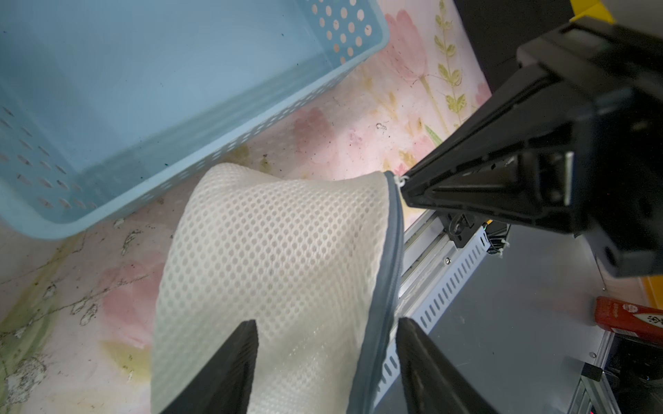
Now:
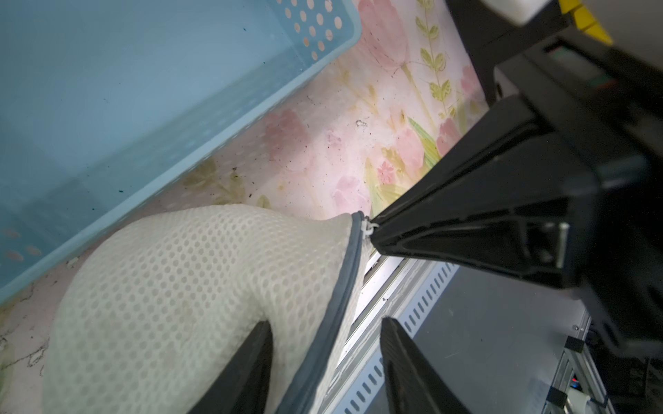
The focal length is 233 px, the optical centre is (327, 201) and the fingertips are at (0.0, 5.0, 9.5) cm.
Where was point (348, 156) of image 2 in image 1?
[368, 155]
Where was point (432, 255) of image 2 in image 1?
[454, 206]
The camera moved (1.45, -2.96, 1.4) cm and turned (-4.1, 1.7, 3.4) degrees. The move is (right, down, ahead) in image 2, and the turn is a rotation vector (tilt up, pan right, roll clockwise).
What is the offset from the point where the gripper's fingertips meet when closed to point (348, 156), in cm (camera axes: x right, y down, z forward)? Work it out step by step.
In image 1: (368, 155)
Lens distortion: small
With the camera's turn undone = (368, 155) rotated by (4.1, -1.7, -3.4) degrees = (358, 135)
Parallax in y = 135 - 156 = -21 px
Pixels from centre = 135 - 201 = -66 px
Depth = (focal length * move down - pixels from centre * move ahead) / parallax = (233 * (-2.96) - (-66) * 1.4) / (-21) = (-689.68 - (-92.4)) / (-21) = -597.28 / (-21) = 28.4 cm
Right of the camera: about 2.6 cm
Down from the camera: about -5.1 cm
From the fingertips = (right, down, depth) - fingertips = (2.6, -5.1, 28.4) - (0.0, 5.0, 9.5) = (2.6, -10.1, 18.9) cm
Is that point where the fingertips would close? no
